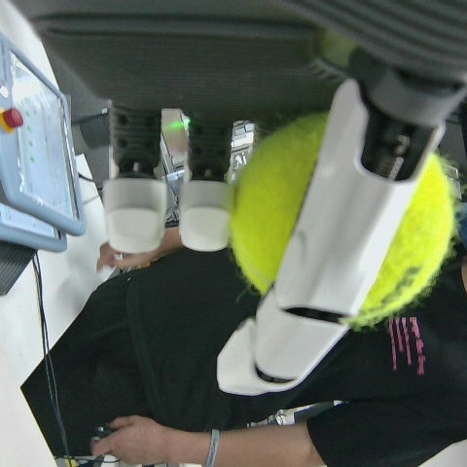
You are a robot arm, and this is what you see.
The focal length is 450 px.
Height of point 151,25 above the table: 15 inches
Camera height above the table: 15 inches
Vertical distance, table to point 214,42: 15 inches
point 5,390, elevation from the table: 0 inches
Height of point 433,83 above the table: 16 inches
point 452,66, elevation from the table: 17 inches
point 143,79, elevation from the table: 15 inches
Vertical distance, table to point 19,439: 0 inches
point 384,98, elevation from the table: 16 inches
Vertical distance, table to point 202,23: 15 inches
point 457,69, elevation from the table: 17 inches
